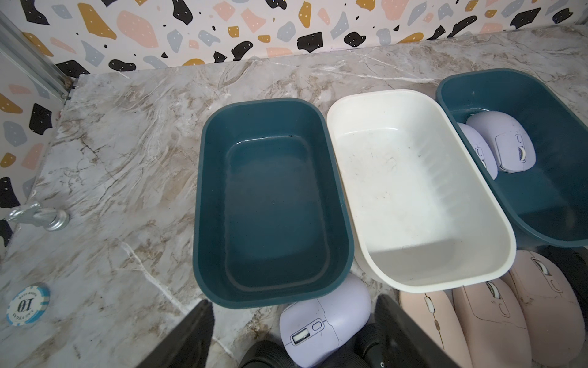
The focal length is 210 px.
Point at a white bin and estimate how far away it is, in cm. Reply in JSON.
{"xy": [408, 190], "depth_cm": 30.1}
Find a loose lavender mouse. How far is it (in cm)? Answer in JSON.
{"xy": [320, 321], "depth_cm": 20.8}
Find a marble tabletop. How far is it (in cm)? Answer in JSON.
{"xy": [127, 152], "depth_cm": 33.6}
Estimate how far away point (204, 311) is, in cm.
8.7
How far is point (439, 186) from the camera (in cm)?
29.3
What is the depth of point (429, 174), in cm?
30.4
